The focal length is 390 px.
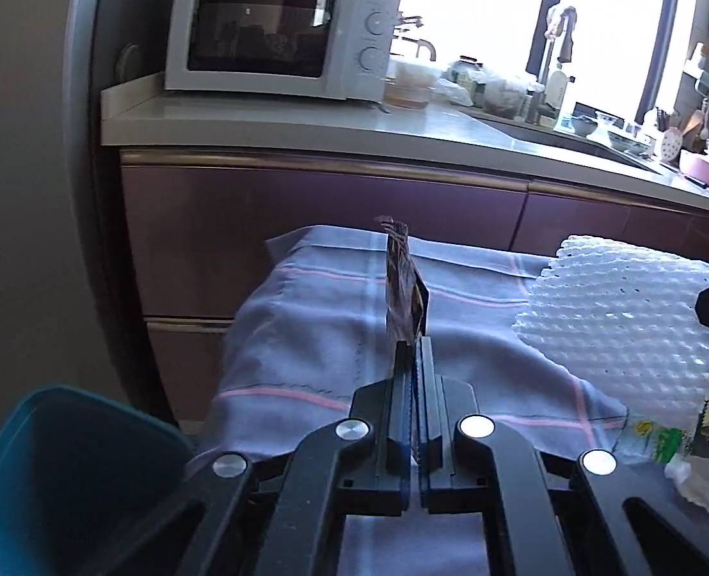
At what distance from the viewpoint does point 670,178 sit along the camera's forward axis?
35.37 inches

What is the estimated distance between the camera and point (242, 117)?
0.54 metres

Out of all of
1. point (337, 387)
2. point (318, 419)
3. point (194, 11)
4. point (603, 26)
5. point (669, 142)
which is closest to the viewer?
point (318, 419)

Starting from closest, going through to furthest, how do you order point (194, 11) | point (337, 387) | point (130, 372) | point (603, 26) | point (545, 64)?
point (337, 387), point (194, 11), point (130, 372), point (545, 64), point (603, 26)

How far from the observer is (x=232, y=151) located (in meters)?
0.55

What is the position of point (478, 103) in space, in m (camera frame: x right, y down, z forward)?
(0.365, -0.555, 1.052)

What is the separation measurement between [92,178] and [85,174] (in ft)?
0.08

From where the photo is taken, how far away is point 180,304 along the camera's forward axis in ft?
2.22

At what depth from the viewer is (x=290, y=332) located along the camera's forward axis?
27.9 centimetres

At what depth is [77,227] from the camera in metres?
0.49

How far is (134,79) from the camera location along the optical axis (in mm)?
592

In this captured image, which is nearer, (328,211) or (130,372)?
(328,211)

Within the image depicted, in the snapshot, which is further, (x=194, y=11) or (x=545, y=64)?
(x=545, y=64)

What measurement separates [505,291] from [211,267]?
48.0 cm

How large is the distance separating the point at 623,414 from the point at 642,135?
159.8cm

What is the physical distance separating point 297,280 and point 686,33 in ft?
6.52

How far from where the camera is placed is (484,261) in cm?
42.0

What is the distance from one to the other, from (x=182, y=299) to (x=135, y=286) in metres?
0.11

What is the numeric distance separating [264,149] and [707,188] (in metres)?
1.47

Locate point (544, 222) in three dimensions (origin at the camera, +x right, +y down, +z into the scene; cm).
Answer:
(37.7, -12.6, 71.3)

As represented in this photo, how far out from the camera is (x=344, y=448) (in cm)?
7.6

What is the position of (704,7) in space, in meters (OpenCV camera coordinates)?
(1.564, -1.268, 0.887)

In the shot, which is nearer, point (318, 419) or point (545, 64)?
point (318, 419)
